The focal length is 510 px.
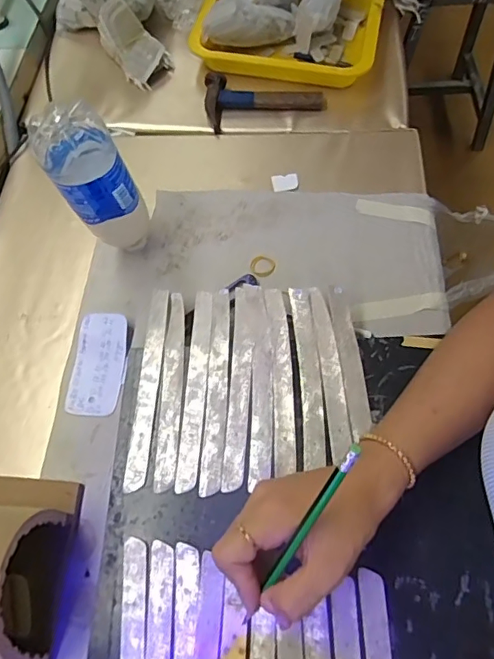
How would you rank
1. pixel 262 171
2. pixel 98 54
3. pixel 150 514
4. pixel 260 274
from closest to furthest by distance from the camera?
pixel 150 514, pixel 260 274, pixel 262 171, pixel 98 54

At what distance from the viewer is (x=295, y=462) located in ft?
1.447

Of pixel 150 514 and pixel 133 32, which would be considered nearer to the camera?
pixel 150 514

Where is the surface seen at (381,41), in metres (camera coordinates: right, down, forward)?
(0.185, -0.396, 0.649)

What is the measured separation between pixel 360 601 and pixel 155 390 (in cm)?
23.4

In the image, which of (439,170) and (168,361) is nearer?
(168,361)

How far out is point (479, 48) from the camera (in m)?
1.420

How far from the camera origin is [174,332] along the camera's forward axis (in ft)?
1.647

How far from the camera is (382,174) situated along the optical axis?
63.3cm

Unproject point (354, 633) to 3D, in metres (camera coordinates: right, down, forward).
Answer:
(0.079, 0.219, 0.397)

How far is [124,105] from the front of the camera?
0.685 meters

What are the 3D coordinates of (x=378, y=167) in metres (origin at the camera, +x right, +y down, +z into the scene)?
(0.172, -0.211, 0.633)

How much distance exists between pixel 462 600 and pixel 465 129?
4.754ft

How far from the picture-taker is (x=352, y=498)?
35.4 cm

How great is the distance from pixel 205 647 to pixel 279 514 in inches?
5.57

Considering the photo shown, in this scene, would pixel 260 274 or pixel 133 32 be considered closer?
pixel 260 274

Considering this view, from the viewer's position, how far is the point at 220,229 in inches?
22.90

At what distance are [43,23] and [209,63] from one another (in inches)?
10.29

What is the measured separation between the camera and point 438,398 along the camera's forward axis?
0.388 metres

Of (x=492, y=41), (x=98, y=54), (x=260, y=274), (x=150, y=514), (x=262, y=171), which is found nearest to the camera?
(x=150, y=514)

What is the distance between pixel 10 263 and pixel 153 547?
355 millimetres

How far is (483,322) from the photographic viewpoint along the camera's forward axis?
409 millimetres

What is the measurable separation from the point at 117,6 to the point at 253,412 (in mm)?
547
